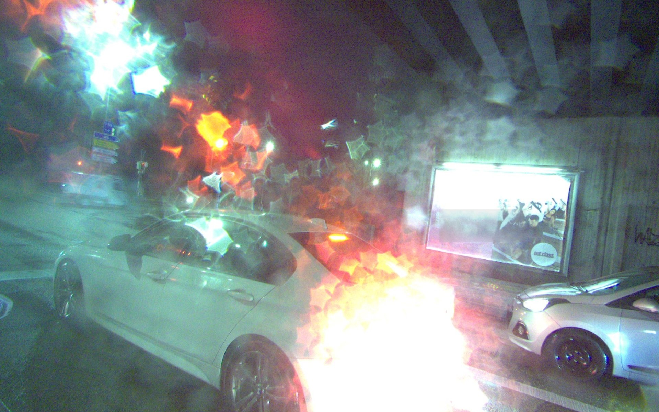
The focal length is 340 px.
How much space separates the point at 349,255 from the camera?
2930mm

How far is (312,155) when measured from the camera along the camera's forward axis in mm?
30404

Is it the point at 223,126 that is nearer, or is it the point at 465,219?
the point at 465,219

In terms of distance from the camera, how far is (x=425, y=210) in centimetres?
1101

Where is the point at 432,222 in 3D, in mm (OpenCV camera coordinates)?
(3230, 231, 10780)

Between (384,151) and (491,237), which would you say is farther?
(384,151)

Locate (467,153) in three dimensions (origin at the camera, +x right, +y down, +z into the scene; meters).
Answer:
(4.21, -1.83, 10.48)

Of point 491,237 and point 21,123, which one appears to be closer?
point 491,237

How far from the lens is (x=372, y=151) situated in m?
36.1

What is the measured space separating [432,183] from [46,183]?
4850cm

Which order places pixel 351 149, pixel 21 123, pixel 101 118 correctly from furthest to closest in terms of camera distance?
pixel 21 123
pixel 351 149
pixel 101 118

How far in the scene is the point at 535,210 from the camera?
31.0ft

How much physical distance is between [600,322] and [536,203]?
636cm

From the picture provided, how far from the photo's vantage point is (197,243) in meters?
3.98

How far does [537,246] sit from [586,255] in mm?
1134

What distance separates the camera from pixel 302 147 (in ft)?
96.6

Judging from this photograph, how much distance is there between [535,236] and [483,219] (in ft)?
4.58

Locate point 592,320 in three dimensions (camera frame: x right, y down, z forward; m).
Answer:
(2.99, 1.15, 3.86)

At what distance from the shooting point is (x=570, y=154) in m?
9.21

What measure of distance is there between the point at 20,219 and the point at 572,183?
54.6 ft

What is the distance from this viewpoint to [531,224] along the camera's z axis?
9466 mm

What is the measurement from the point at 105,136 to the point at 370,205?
20.5 metres

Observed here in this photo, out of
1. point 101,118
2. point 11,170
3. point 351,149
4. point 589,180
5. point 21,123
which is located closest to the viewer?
point 589,180
